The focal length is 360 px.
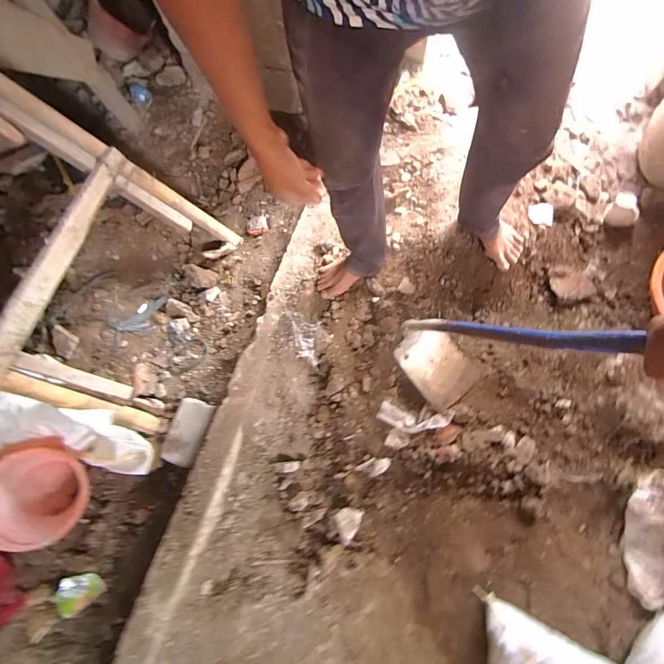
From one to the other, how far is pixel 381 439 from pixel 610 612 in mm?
641

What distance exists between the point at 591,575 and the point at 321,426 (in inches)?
29.40

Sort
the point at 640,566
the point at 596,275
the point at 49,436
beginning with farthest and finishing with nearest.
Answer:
the point at 596,275 > the point at 49,436 > the point at 640,566

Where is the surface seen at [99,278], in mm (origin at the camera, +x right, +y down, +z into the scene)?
(-750, -172, 1168)

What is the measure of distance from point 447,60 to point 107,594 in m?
2.040

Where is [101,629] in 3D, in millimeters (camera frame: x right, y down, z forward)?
(-599, 773, 940)

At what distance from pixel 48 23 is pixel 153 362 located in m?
0.984

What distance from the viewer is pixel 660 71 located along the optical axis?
1.145 m

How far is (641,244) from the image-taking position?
3.728ft

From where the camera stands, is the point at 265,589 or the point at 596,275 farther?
the point at 596,275

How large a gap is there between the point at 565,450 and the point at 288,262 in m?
0.943

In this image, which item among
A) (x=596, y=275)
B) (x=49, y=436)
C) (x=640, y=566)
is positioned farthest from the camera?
(x=596, y=275)

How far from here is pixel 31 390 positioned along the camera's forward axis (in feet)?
2.774

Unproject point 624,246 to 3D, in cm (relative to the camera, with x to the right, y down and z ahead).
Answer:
(91.8, -26.8, 113.5)

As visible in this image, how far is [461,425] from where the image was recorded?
101.5 centimetres

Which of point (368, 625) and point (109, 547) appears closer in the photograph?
point (368, 625)

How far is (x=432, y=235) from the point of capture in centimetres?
111.4

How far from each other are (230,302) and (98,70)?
34.39 inches

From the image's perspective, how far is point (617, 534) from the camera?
2.937 feet

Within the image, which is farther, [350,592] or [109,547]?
[109,547]

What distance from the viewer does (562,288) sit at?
1.089m

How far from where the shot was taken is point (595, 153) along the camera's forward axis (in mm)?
1192

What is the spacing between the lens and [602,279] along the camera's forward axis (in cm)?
111.7
